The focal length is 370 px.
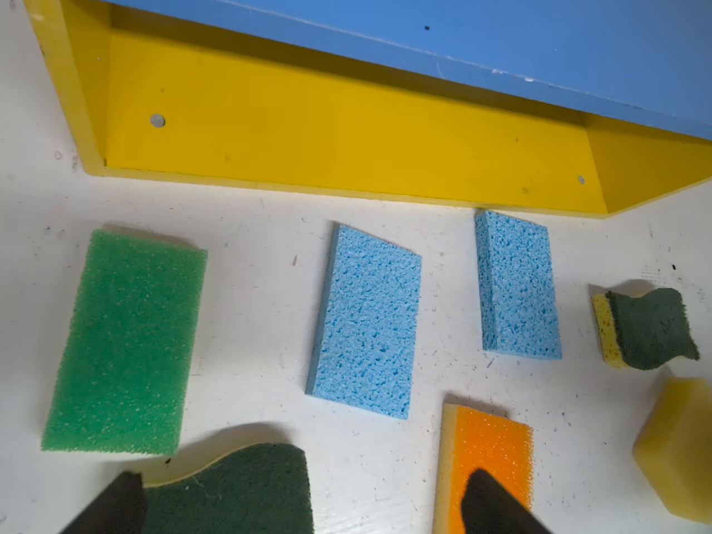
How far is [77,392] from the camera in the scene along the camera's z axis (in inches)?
6.98

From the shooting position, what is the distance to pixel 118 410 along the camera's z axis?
0.185m

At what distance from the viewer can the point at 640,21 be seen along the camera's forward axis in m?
0.282

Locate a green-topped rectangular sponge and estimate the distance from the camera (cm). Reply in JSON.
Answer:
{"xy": [127, 341], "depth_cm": 19.4}

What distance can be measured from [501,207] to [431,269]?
10.5 centimetres

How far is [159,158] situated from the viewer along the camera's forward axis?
0.237 metres

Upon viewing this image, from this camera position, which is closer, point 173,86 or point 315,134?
point 173,86

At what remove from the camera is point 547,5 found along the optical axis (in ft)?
0.771

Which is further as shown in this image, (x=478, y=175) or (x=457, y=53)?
(x=478, y=175)

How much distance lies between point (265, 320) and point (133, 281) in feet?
0.293

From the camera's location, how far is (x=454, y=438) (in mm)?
288

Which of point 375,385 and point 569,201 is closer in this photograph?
point 375,385

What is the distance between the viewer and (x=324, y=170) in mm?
298

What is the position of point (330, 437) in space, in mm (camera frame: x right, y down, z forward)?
(-19, 110, 258)

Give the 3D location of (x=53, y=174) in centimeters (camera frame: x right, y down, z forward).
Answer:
(-19.1, -5.5, 21.3)

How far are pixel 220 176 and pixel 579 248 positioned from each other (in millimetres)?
375

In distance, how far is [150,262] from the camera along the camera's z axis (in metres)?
0.210

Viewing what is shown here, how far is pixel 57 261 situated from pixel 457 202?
1.037 feet
